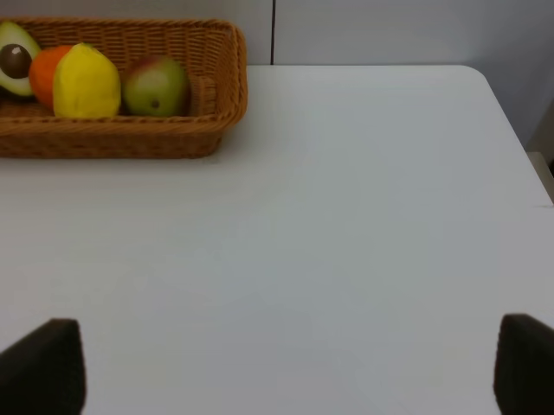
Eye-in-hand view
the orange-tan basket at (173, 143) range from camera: 21 inches
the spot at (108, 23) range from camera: 24 inches
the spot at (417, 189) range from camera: 21 inches
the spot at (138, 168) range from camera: 21 inches
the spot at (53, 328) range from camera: 4 inches
